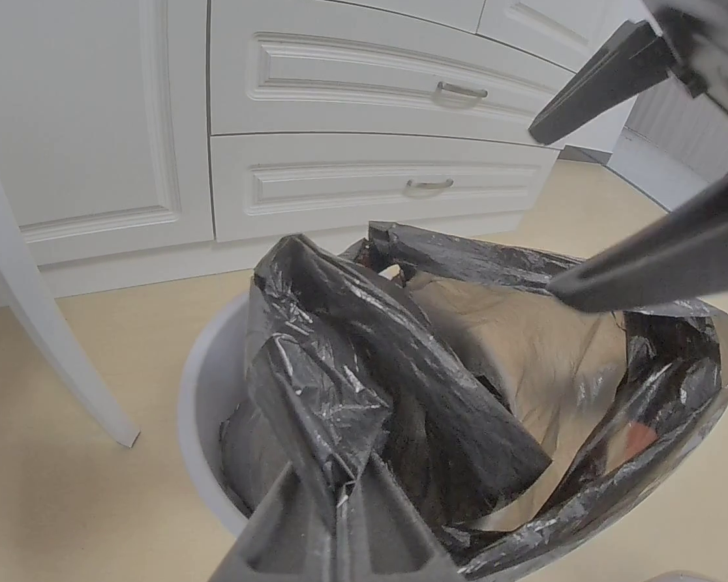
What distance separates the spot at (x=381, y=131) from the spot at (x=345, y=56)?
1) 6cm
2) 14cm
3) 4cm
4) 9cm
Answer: 2
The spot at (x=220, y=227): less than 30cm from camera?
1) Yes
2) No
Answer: 2
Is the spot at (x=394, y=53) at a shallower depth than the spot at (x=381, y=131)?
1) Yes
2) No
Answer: 1
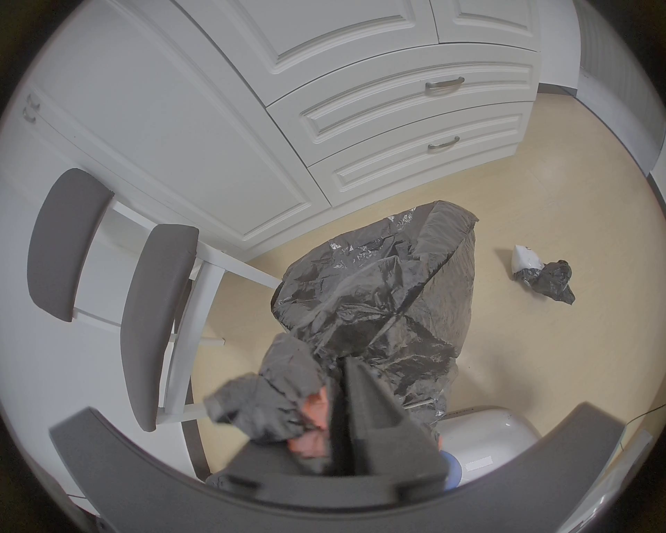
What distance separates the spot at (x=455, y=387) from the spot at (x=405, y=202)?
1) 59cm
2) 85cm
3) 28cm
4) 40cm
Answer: 1
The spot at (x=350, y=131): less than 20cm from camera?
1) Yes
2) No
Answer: 2
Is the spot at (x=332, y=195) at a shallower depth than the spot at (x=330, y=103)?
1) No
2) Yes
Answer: 1
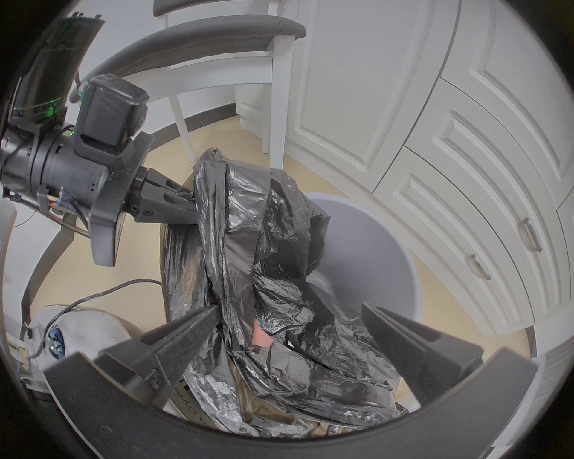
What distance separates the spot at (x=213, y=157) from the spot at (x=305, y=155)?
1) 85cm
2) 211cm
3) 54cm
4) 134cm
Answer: 3
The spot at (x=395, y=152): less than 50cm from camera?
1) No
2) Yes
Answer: 2
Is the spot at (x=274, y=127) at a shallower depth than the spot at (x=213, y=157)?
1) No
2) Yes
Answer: 1
